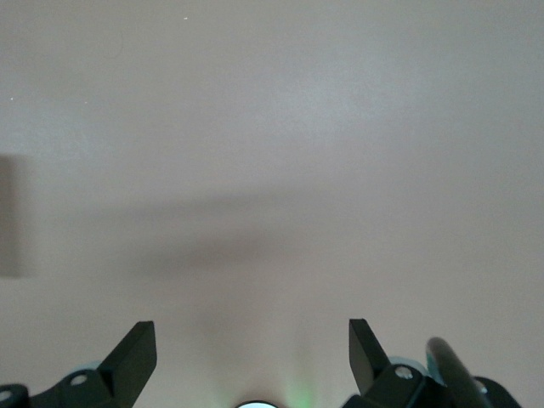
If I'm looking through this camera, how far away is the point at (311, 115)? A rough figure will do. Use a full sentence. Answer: The camera is separated from the point at (311, 115) by 61 centimetres.
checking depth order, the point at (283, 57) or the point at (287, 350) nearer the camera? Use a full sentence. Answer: Comparing the point at (283, 57) and the point at (287, 350), the smaller distance from the camera belongs to the point at (283, 57).
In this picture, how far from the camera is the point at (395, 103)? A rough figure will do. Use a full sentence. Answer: The distance between the lens and the point at (395, 103) is 60 centimetres.
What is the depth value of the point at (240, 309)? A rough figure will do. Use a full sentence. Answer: Looking through the camera, the point at (240, 309) is about 68 centimetres away.
